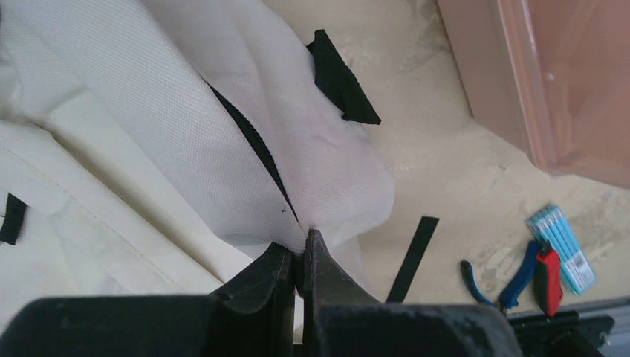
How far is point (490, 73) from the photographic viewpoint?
261mm

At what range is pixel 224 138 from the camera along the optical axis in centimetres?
12.5

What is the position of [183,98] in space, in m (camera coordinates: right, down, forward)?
(-0.051, -0.031, 0.121)

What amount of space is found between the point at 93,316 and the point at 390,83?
323mm

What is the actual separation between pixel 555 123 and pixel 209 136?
9.29 inches

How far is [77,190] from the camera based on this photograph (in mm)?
255

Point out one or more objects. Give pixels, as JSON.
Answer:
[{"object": "black zip", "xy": [252, 141]}]

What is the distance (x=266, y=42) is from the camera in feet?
0.771

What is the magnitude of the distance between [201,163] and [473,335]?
116 millimetres

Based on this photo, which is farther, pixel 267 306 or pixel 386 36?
pixel 386 36

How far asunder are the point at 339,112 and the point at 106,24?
187 millimetres

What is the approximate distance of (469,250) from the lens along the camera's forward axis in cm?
43.3

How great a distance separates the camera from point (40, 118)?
0.798 feet

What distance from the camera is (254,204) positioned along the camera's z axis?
133mm

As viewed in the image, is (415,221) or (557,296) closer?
(415,221)

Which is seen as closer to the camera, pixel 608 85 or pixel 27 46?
pixel 608 85

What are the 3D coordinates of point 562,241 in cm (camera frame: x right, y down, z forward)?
(33.8, 8.5, 44.0)

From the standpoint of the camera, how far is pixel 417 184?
14.78 inches
